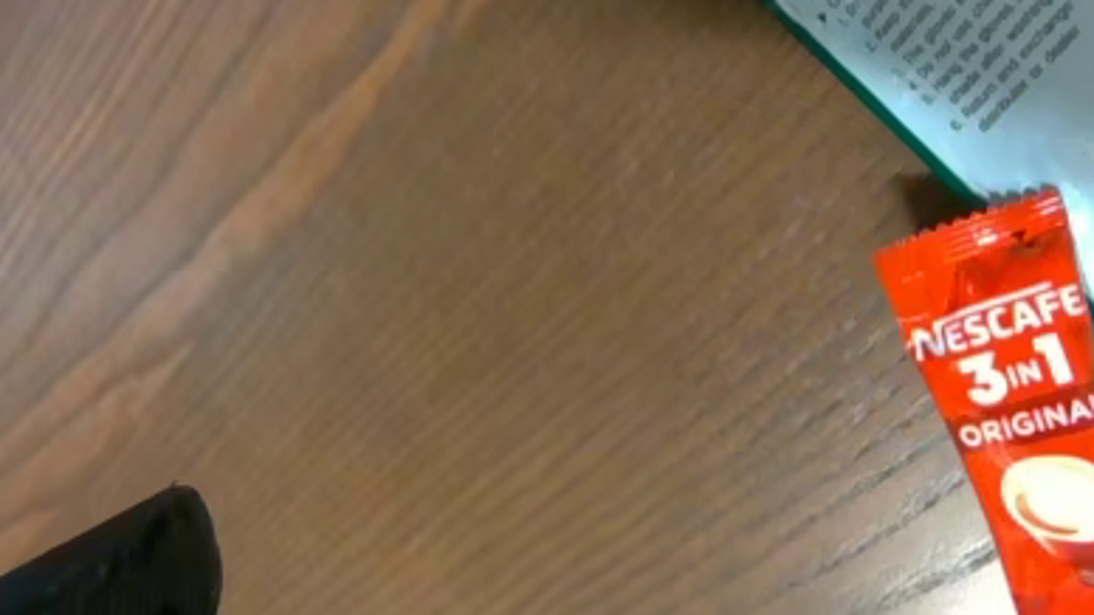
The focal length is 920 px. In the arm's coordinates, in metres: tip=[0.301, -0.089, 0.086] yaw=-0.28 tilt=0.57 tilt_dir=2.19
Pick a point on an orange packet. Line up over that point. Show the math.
Orange packet: at (985, 277)
Where the gripper would land: (889, 371)
Error right in the picture ≈ 0.019 m
Error up in the picture ≈ 0.022 m
Picture right, in the arm's axes = (cos(yaw), sin(yaw)) = (cos(-0.28), sin(-0.28)) = (0.961, -0.276)
Picture up, in the arm's axes = (-sin(yaw), cos(yaw)) = (0.276, 0.961)
Move = error right × picture right + error up × picture up = 0.019 × (0.961, -0.276) + 0.022 × (0.276, 0.961) = (0.024, 0.016) m
New position = tip + move = (0.301, -0.089) + (0.024, 0.016) = (0.325, -0.073) m
Length of the move = √(0.024² + 0.016²) = 0.029 m
Lined up already (within 0.02 m)? 0.029 ≥ 0.02, so no
